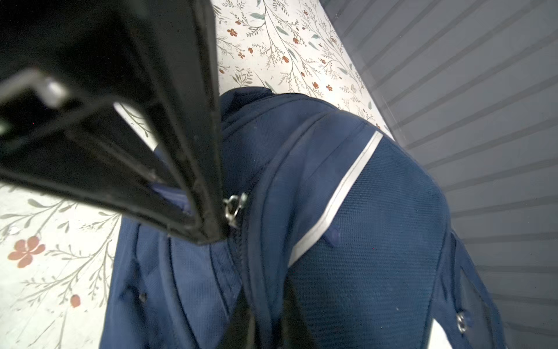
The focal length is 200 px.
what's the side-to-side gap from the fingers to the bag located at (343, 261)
4.9 cm to the right.
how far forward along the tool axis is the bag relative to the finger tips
~2.5 cm.
